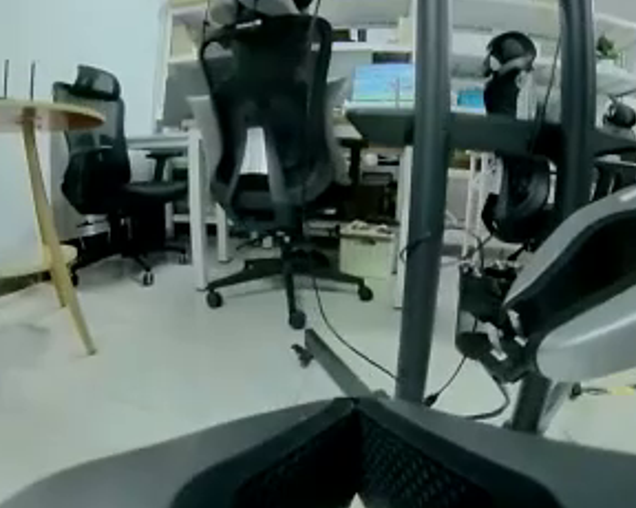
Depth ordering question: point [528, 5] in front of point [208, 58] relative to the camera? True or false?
false
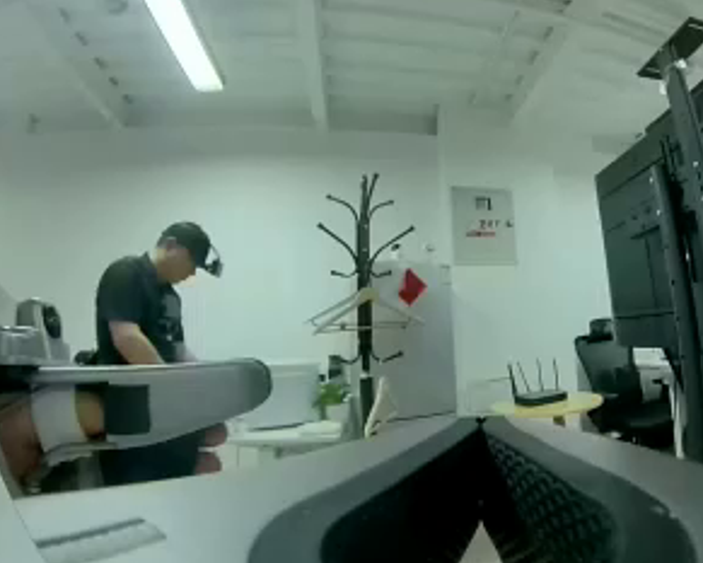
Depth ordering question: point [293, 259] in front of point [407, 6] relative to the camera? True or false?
false
